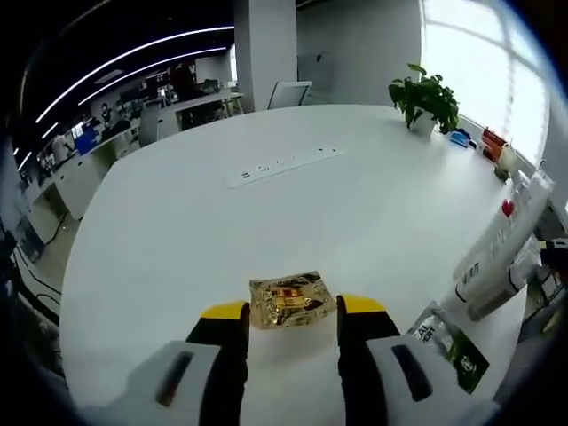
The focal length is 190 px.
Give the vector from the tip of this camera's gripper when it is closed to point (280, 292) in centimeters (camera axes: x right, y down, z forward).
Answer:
(-0.3, 0.9, 0.5)

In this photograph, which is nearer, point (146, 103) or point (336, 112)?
point (336, 112)

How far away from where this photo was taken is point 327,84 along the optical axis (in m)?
2.55

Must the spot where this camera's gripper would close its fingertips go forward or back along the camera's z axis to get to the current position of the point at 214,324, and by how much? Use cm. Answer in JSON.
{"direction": "back", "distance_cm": 5.2}

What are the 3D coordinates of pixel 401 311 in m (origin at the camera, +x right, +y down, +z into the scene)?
(0.124, 0.109, 0.155)

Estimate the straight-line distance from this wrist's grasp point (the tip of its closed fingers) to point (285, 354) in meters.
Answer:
0.08

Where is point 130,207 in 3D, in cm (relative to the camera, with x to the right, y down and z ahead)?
(-34.8, -1.0, 30.3)

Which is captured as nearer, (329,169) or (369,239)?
(369,239)

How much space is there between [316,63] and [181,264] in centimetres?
350.3

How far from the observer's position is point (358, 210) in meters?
0.28

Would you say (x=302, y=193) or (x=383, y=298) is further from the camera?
(x=302, y=193)

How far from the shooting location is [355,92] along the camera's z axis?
7.347ft

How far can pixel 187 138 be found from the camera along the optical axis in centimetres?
59.7

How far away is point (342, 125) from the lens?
0.63 metres

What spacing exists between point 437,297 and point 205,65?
18.834 feet

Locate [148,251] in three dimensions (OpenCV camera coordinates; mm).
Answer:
(-210, 60, 221)

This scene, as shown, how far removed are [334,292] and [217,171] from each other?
1.084 ft

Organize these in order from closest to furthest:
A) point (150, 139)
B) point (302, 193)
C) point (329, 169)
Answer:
point (302, 193) < point (329, 169) < point (150, 139)

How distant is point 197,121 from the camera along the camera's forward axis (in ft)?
7.59

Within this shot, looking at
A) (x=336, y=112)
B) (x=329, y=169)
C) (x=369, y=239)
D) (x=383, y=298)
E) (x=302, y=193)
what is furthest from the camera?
(x=336, y=112)

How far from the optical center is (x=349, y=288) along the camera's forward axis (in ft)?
0.61

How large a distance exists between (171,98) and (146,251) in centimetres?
443.7

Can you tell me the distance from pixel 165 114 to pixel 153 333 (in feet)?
6.92

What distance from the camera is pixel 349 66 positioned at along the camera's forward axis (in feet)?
6.72

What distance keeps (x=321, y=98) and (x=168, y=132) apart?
2.51 m

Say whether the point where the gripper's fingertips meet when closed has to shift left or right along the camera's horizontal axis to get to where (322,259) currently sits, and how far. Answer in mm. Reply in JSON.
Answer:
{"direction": "right", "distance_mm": 44}

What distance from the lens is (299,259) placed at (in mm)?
216
